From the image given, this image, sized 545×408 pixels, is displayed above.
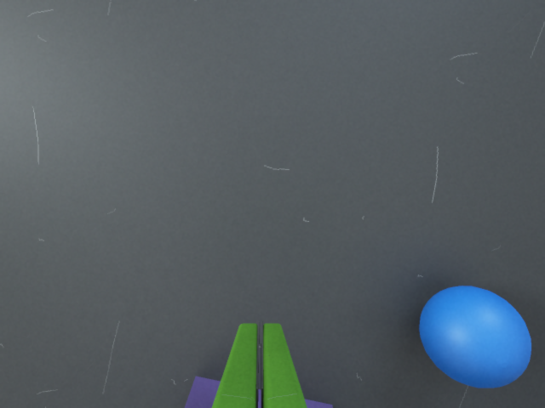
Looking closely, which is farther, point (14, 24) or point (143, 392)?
point (143, 392)

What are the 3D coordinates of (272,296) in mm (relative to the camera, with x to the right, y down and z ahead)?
(0, 48, 166)

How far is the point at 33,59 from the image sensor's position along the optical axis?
5.81 inches

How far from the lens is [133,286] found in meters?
0.17

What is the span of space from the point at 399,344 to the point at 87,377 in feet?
0.56

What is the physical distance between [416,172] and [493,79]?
0.05 m

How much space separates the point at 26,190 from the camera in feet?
0.52

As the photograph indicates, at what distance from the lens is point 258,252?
0.16 metres

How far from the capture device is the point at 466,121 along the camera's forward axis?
0.495ft

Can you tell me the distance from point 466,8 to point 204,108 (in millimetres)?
127

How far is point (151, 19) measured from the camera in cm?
14.5

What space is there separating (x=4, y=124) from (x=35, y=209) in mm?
43

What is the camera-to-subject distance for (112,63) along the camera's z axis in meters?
0.15

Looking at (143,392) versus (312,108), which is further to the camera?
(143,392)

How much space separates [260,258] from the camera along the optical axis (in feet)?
0.53

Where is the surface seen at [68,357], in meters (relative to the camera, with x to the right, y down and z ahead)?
(-0.110, 0.083, 0.172)
